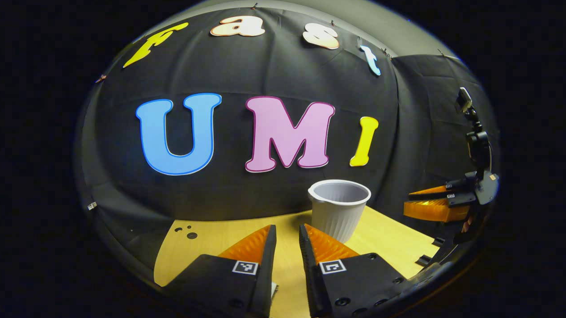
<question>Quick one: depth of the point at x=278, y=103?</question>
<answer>35.5cm</answer>
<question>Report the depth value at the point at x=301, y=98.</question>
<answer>36.8cm</answer>
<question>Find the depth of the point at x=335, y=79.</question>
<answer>38.0cm</answer>
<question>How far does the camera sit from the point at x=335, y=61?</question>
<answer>35.8cm</answer>
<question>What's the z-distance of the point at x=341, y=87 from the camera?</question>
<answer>39.7cm</answer>
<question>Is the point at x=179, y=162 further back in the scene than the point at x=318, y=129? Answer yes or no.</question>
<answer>no</answer>
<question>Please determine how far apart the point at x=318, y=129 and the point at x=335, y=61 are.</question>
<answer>29.4cm</answer>
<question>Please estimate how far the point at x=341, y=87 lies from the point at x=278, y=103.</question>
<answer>23.6cm</answer>
